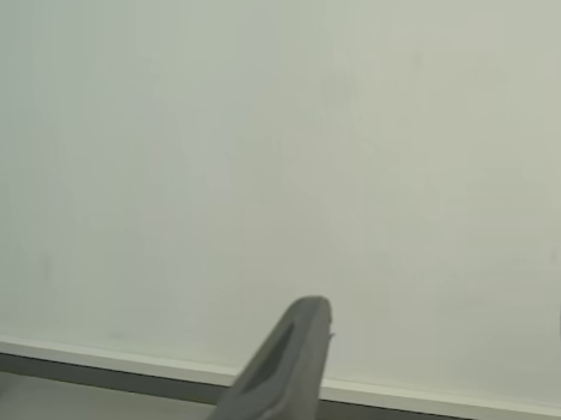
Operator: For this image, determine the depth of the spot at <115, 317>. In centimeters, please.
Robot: 88.4 centimeters
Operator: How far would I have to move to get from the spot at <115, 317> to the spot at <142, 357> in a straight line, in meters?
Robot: 0.064 meters
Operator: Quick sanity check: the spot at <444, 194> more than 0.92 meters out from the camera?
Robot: no
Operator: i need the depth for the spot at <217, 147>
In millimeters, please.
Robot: 709 millimeters
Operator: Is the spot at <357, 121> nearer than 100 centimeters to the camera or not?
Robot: yes
